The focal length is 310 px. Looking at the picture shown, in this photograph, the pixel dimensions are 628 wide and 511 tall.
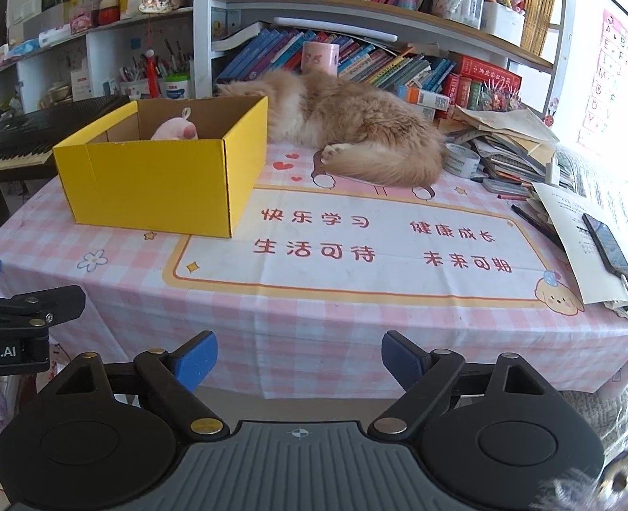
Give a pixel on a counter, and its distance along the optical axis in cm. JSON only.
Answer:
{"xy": [310, 318], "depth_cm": 27.5}

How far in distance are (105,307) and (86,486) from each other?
32.2 cm

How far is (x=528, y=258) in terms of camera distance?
381 millimetres

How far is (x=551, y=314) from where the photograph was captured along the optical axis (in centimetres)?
30.0

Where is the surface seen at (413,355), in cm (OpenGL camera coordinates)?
(3.6, -3.5, -10.3)

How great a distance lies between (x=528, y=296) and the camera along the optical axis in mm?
320

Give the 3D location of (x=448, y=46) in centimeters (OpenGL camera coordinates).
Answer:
(41.7, 63.2, -73.0)

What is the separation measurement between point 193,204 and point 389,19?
0.713m

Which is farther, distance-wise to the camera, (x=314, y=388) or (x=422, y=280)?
(x=314, y=388)

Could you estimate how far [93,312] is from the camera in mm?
297

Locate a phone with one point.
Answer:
(609, 246)

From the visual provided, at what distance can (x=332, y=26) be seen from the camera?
24.36 inches

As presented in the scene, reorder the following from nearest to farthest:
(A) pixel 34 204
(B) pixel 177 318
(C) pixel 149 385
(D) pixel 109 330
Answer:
(C) pixel 149 385 → (B) pixel 177 318 → (D) pixel 109 330 → (A) pixel 34 204

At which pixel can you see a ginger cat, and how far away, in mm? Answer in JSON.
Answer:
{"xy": [352, 125], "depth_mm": 512}

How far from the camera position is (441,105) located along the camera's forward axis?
69.8 cm

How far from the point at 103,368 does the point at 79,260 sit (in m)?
0.304

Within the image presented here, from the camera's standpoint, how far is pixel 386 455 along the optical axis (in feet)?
0.156

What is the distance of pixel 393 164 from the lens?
0.484 m

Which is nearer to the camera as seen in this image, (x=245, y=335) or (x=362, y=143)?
(x=245, y=335)

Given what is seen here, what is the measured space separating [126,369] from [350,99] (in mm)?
548
